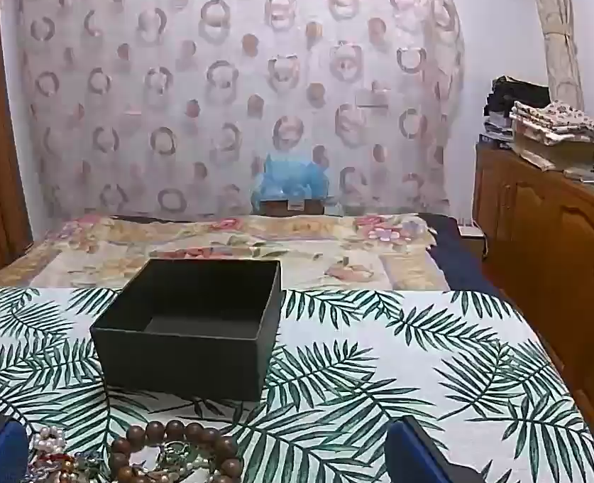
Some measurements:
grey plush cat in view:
false
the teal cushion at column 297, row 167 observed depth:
not in view
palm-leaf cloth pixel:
column 352, row 446
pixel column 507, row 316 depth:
41.3 cm
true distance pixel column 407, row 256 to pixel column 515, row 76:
142.8 cm
